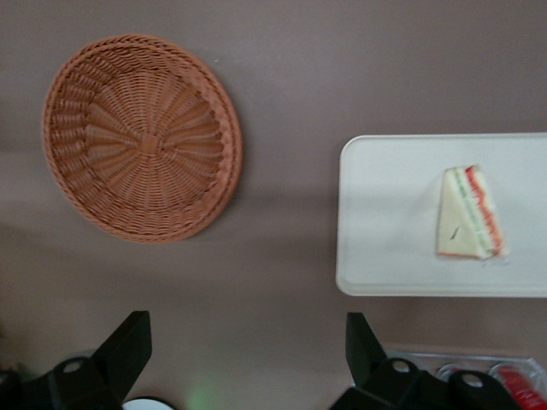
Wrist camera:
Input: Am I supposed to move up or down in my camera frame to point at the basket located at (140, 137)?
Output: Up
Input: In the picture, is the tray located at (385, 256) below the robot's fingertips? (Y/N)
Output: N
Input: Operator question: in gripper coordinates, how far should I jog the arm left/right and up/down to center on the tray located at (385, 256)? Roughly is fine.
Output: Right: 0.19 m, then down: 0.09 m
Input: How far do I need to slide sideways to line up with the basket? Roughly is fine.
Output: Left: 0.19 m
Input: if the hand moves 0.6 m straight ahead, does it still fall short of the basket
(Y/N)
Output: N
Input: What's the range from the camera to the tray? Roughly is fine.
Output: 0.55 m
